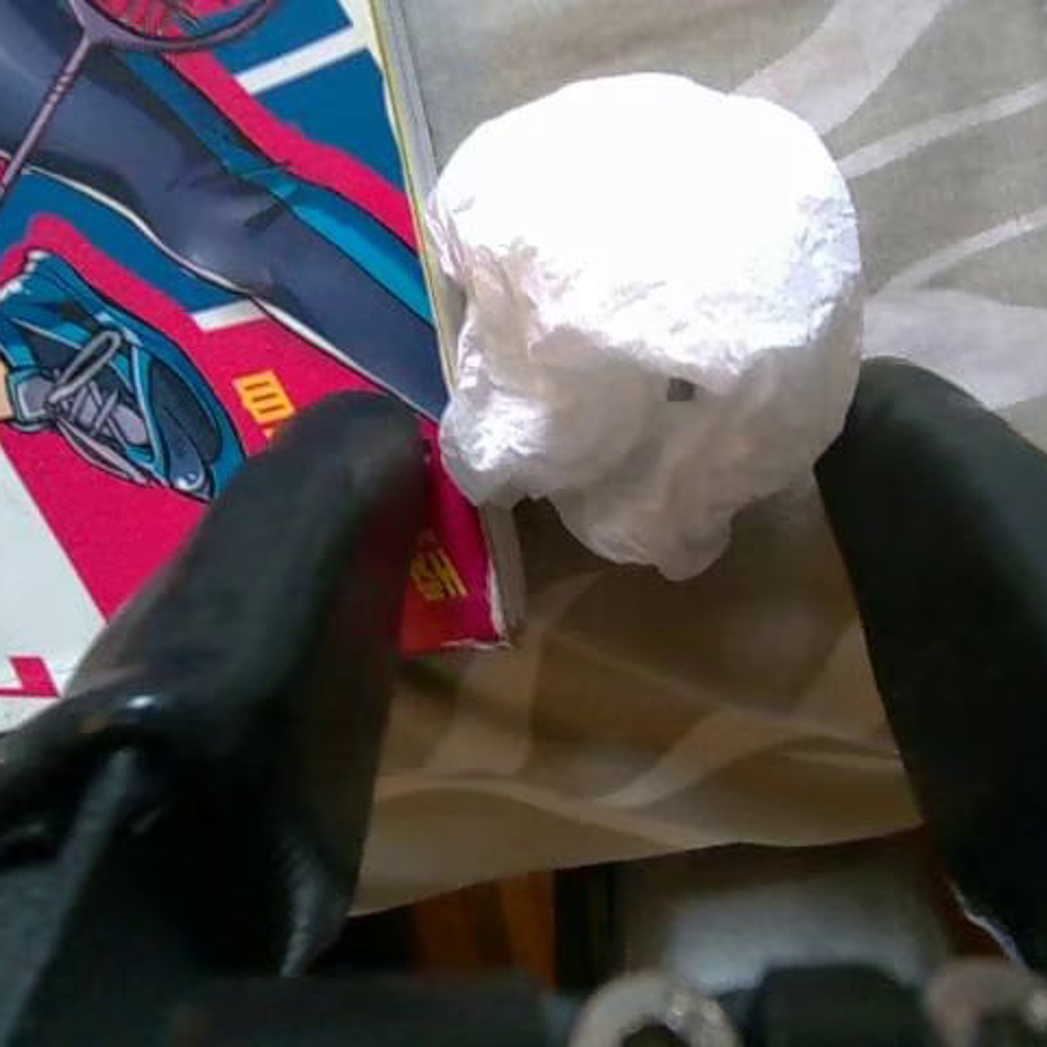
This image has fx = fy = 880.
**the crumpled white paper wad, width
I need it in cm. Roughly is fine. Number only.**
4

